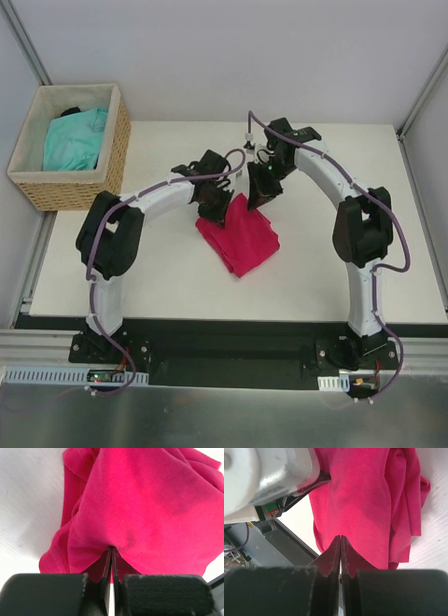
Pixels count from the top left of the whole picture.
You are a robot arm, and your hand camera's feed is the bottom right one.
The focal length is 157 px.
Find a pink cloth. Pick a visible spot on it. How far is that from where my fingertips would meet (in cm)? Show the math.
Where the fingertips would meet: pixel (340, 538), depth ≈ 14.9 cm
Pink cloth: pixel (366, 494), depth ≈ 17.0 cm
Forward = object depth − fingertip depth = 17.0 − 14.9 = 2.1 cm
Right of the fingertips ≈ 2.8 cm
Down from the fingertips ≈ -4.5 cm
Distance = √(forward² + right² + down²) = √(2.1² + 2.8² + (-4.5)²) = 5.7 cm
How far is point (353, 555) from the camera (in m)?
0.096
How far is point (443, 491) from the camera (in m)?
0.182
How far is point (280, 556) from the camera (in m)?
0.578
